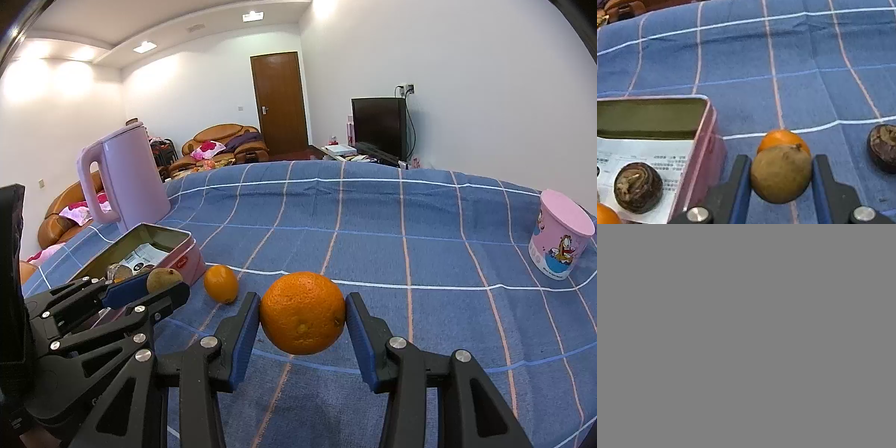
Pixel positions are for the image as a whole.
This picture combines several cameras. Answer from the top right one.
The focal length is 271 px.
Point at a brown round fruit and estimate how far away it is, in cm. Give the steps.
Location: (780, 175)
Edges: (751, 175), (811, 173)
Apparent size = √((811 - 751)² + (175 - 173)²) = 60 px
Physical size ≈ 2.5 cm
Distance = focal length × physical size / apparent size = 271 × 2.5 / 60 = 11.3 cm
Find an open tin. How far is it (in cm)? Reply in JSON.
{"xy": [711, 138], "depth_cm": 17.7}
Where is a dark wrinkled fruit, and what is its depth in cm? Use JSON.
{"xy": [891, 148], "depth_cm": 17.8}
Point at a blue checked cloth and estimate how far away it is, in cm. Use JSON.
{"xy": [833, 57], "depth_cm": 32.1}
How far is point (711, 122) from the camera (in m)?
0.18
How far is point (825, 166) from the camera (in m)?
0.11
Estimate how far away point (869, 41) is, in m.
0.33
